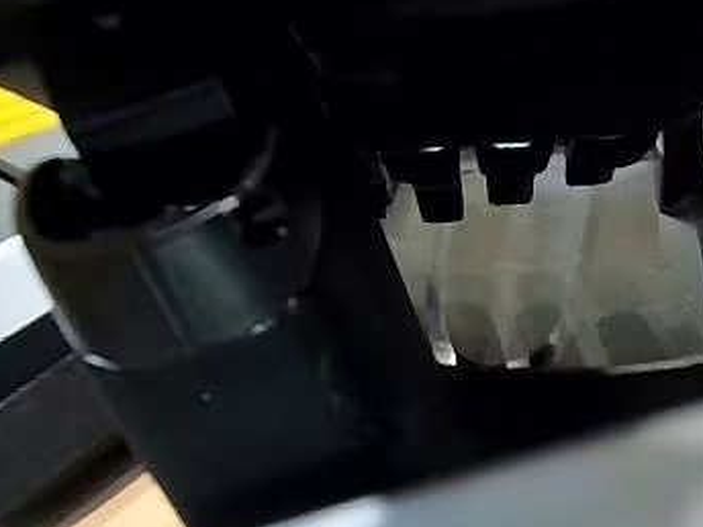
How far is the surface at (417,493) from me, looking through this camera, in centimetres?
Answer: 6.1 cm
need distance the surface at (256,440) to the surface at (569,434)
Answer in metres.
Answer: 0.052 m
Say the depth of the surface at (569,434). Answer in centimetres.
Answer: 8.8 cm
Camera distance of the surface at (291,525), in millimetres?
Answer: 64 mm
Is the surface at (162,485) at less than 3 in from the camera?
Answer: yes
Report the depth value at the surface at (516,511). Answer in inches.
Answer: 2.4 in
